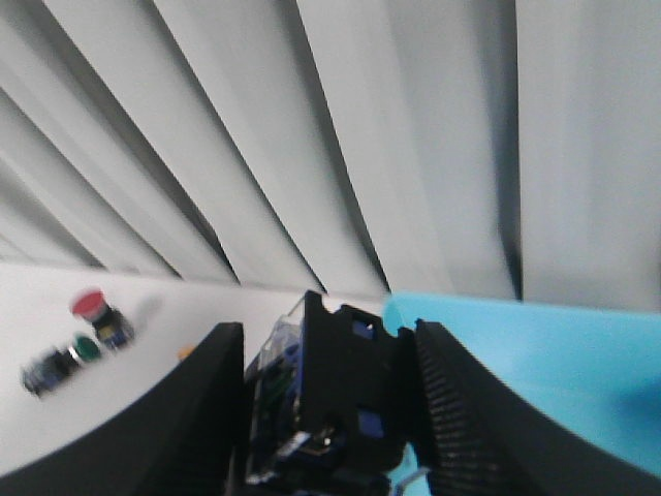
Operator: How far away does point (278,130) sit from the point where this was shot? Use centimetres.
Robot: 38 centimetres.
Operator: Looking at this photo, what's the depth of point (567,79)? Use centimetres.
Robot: 27 centimetres.
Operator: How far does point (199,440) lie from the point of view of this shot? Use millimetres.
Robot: 77 millimetres.
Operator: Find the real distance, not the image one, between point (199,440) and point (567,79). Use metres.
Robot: 0.26 metres.
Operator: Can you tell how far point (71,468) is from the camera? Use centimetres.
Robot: 6 centimetres.
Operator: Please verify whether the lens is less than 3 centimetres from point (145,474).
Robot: No.
